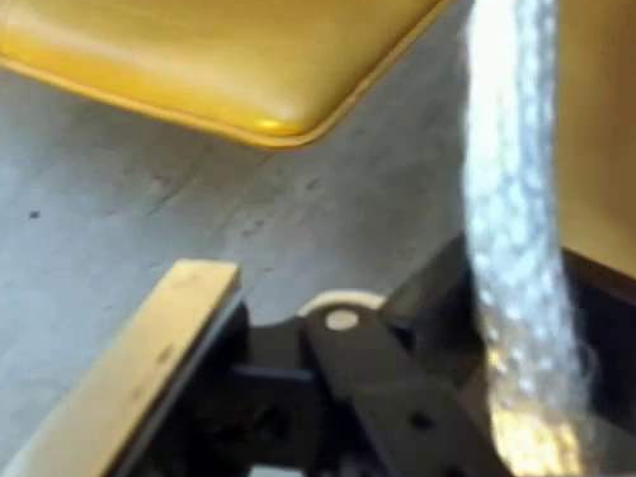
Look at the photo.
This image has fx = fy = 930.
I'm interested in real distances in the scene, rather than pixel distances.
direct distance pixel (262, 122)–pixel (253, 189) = 229 mm.
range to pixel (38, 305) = 541 mm.
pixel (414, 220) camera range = 637 mm.
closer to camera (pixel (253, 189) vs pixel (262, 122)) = Pixel (262, 122).
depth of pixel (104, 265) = 566 mm.
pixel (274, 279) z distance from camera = 584 mm.
